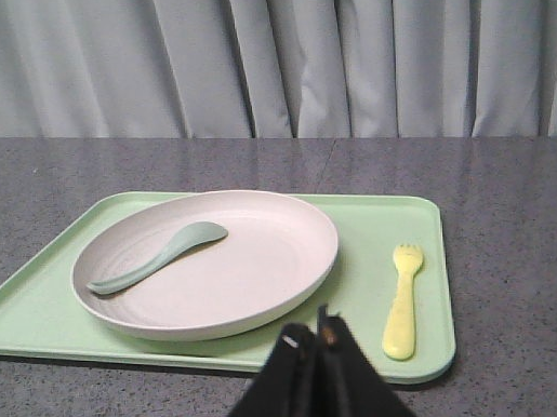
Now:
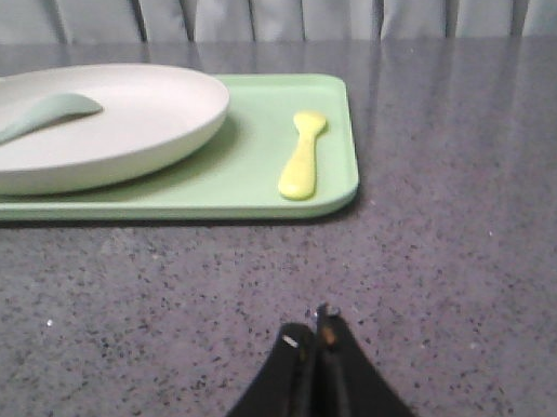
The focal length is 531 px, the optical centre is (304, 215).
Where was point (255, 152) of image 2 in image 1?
[360, 294]
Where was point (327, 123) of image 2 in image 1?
[423, 260]
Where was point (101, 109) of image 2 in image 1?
[226, 234]
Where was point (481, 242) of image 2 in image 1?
out of view
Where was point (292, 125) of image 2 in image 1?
[392, 262]
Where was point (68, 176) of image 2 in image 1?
[212, 334]
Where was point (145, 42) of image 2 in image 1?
[254, 138]
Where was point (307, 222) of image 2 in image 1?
[409, 387]
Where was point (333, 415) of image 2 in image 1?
on the gripper
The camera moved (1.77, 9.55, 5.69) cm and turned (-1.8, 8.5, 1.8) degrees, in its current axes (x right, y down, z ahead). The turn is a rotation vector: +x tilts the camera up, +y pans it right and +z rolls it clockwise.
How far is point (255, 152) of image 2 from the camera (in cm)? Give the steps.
Match in image 1: (360, 294)
Lens distortion: small
With the camera's turn undone = (360, 294) rotated by (1.8, -8.5, -1.8) degrees = (283, 276)
Parallax in y = 276 − 152 = 124 px
Pixels from centre = 276 − 215 = 61 px
Depth = (focal length × move down − pixels from centre × move ahead) / parallax = (531 × 9.55 − 61 × 5.69) / 124 = (5071.05 − 347.09) / 124 = 4723.96 / 124 = 38.1 cm
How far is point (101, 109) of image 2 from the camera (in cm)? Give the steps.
Match in image 1: (226, 234)
Lens distortion: small
With the camera's turn undone = (226, 234) rotated by (1.8, -8.5, -1.8) degrees = (144, 221)
Parallax in y = 221 − 109 = 112 px
Pixels from centre = 221 − 215 = 6 px
Depth = (focal length × move down − pixels from centre × move ahead) / parallax = (531 × 9.55 − 6 × 5.69) / 112 = (5071.05 − 34.14) / 112 = 5036.91 / 112 = 45.0 cm
